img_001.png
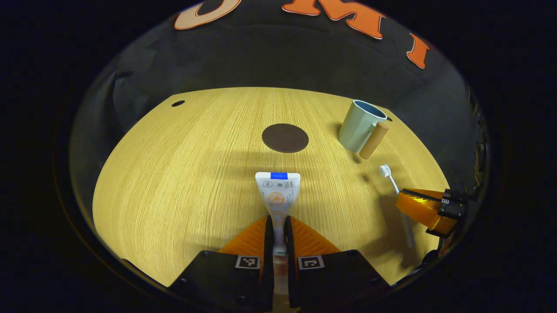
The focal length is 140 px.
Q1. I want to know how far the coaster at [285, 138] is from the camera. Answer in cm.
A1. Roughly 26.4 cm.

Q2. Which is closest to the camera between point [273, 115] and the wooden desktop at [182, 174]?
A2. The wooden desktop at [182, 174], by the look of it.

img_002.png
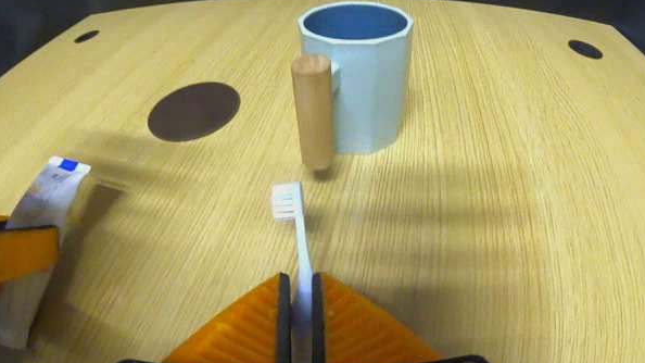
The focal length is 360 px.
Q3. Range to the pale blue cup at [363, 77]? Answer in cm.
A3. The depth is 19.0 cm.

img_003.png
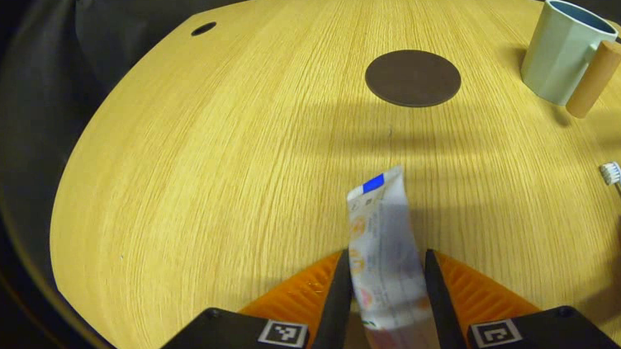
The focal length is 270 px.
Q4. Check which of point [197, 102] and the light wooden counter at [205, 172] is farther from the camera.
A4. That would be point [197, 102].

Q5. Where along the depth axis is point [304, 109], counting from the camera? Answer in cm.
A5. It's roughly 22.2 cm from the lens.

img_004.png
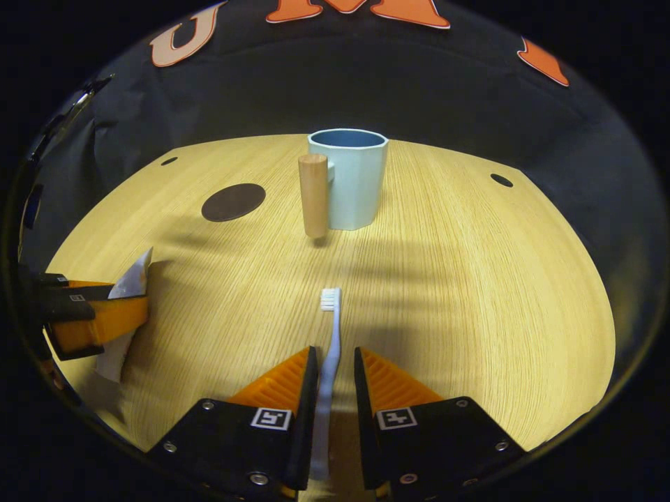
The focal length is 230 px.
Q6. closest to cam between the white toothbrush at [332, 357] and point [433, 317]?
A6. The white toothbrush at [332, 357] is closest.

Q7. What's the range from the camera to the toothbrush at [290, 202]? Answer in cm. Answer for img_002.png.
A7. It's 17.9 cm away.

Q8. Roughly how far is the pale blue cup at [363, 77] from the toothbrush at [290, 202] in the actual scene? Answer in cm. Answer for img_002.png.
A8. Around 8.9 cm.

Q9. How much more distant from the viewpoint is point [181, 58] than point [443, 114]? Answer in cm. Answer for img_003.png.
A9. Point [181, 58] is 19.0 cm farther back.

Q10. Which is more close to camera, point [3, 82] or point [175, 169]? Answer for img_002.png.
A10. Point [175, 169] is closer.

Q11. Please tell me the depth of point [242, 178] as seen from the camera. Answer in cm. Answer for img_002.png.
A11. It's roughly 23.3 cm from the lens.

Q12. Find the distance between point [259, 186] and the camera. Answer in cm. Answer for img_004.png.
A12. 28.9 cm from the camera.

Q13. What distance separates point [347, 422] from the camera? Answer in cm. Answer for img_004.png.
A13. Roughly 10.0 cm from the viewpoint.

